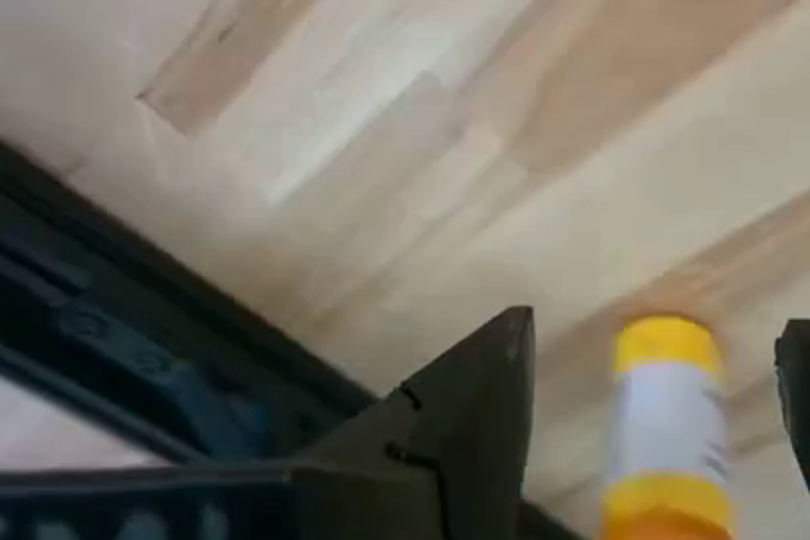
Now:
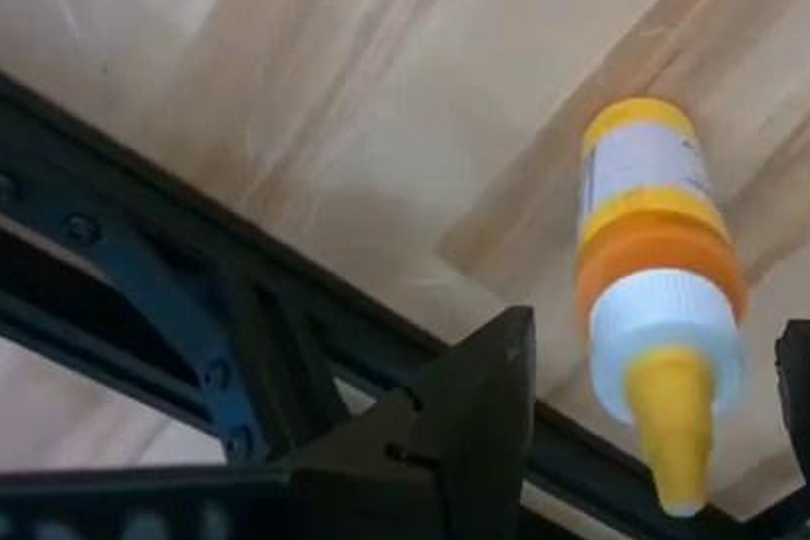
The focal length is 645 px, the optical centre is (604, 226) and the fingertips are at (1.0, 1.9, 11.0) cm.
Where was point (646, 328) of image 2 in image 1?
out of view
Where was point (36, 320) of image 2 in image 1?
[118, 415]
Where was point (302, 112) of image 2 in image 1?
[359, 278]
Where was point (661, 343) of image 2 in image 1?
out of view
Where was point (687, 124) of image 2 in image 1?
[714, 350]
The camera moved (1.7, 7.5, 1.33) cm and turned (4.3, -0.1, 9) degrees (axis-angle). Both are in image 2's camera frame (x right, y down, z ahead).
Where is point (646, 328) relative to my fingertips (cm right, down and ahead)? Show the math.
In image 1: out of view, so can't triangulate
Estimated depth ≈ 10.6 cm
Right of the camera = (x − centre x) × depth ÷ focal length = (646 − 604) × 10.6 ÷ 645 = 0.7 cm
Down from the camera = (y − centre y) × depth ÷ focal length = (328 − 226) × 10.6 ÷ 645 = 1.7 cm
Offset = (right, down, depth) − fingertips = (0.7, 1.7, 10.6) − (1.0, 1.9, 11.0) = (-0.3, -0.2, -0.4) cm
Would the fingertips close on that exact spot? yes
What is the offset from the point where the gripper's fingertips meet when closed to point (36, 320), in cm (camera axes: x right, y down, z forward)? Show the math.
In image 1: (118, 415)
Lens distortion: small
Without the rotation = (118, 415) rotated by (-4.3, 0.1, -9) degrees = (146, 545)
Disparity in y = 545 − 320 = 225 px
Pixels from centre = 545 − 226 = 319 px
Depth = (focal length × move down − pixels from centre × move ahead) ÷ disparity = (645 × 7.5 − 319 × 1.33) ÷ 225 = (4837.5 − 424.27) ÷ 225 = 4413.23 ÷ 225 = 19.6 cm
Right of the camera ≈ -17.5 cm
Down from the camera ≈ 2.9 cm
Offset = (right, down, depth) − fingertips = (-17.5, 2.9, 19.6) − (1.0, 1.9, 11.0) = (-18.5, 1.0, 8.6) cm
Would the fingertips close on that exact spot? no
